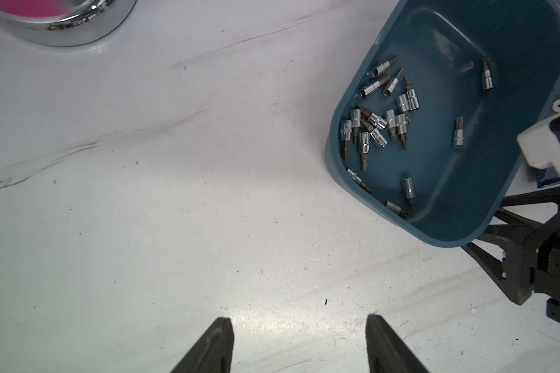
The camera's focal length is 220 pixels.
<question>How much lateral travel brings the tool tip in line with the teal storage box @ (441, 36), in cm?</question>
<answer>17.8 to the right</answer>
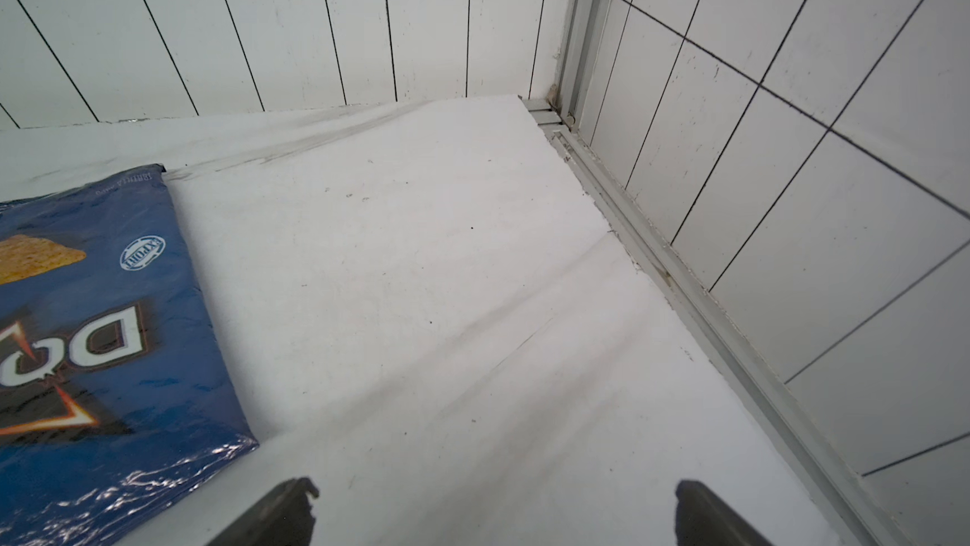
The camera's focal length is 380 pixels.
<question>How much lateral travel brings the tool tip in line with the blue chip bag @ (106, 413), in cm?</question>
<answer>15.8 to the left</answer>
